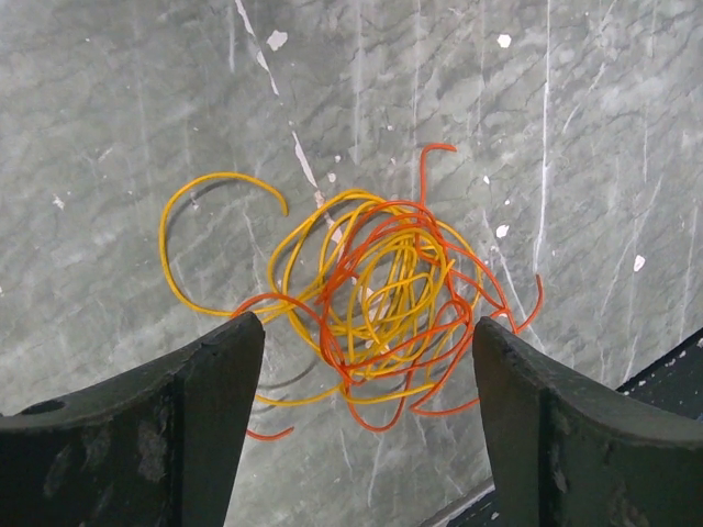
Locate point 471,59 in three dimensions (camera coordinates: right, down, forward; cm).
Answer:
(5.8, -9.9, 22.6)

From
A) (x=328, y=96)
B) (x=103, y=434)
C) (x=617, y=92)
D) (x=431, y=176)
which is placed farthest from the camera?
(x=617, y=92)

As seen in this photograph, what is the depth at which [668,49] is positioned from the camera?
263mm

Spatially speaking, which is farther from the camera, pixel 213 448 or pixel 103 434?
pixel 213 448

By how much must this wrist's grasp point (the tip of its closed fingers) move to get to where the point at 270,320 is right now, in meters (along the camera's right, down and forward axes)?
(-0.040, 0.007, 0.063)

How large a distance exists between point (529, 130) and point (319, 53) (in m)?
0.116

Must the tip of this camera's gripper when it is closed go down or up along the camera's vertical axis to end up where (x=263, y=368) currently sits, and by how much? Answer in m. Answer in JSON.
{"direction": "down", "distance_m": 0.029}

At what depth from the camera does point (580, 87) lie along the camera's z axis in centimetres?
24.8

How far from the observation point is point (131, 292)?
7.71 inches

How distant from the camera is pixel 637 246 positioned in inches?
11.02

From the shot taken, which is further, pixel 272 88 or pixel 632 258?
pixel 632 258

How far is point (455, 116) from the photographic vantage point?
0.228 m

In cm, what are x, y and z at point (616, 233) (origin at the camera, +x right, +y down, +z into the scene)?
(15.9, -1.8, 27.3)

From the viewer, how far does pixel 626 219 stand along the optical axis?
0.273 m

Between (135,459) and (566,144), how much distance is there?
250 millimetres

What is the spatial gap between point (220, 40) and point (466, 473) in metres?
0.251

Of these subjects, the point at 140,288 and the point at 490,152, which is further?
the point at 490,152

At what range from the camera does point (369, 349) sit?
23.1 cm

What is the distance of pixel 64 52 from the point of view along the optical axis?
6.94 inches

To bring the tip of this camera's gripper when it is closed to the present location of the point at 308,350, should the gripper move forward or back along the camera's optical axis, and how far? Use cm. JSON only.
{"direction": "forward", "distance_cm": 7.4}

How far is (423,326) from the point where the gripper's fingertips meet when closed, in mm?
98

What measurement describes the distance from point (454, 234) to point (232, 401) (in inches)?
5.91

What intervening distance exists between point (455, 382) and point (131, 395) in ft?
0.646

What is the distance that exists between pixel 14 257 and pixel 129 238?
0.038 metres

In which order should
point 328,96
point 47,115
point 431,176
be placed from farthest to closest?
point 431,176
point 328,96
point 47,115

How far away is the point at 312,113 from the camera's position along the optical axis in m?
0.207

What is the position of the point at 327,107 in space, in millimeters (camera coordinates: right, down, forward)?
(-10, -68, 208)
